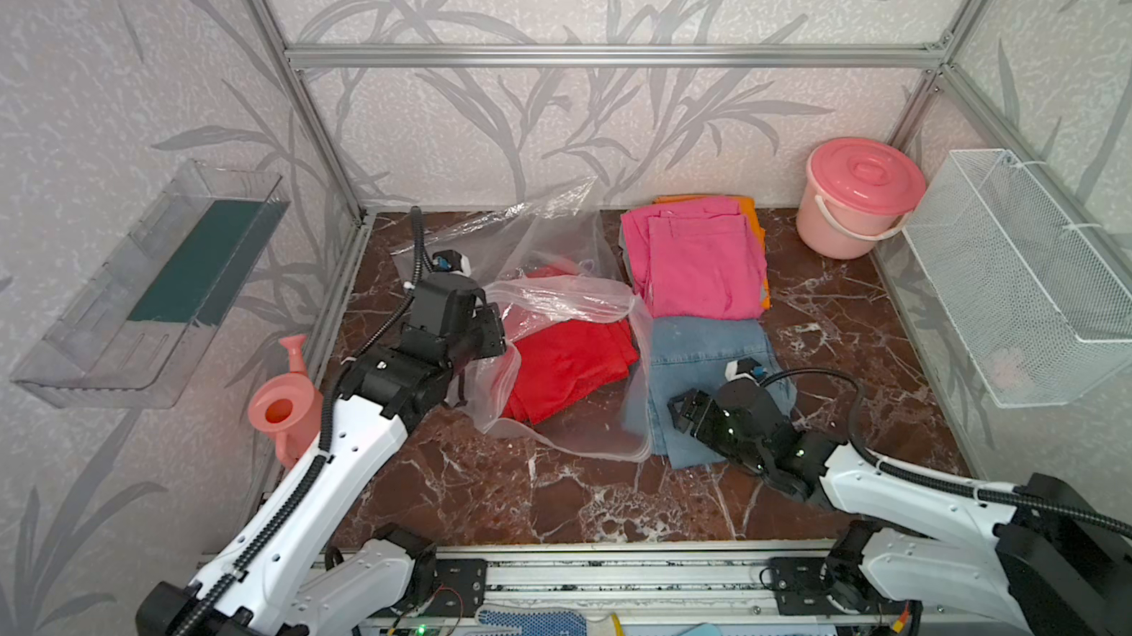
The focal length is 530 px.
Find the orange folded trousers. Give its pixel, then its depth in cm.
(753, 221), 115.2 cm
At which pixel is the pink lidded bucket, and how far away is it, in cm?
(837, 218), 102.3 cm
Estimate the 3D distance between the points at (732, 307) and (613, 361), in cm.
25.8
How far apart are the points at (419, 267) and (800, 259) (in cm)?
87.0
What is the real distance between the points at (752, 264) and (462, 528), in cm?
68.9
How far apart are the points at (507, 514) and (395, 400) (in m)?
0.418
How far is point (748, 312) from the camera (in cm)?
101.0
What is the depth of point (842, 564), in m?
0.657
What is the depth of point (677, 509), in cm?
82.1
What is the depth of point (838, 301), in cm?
107.1
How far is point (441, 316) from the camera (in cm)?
55.1
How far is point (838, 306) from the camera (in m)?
1.063
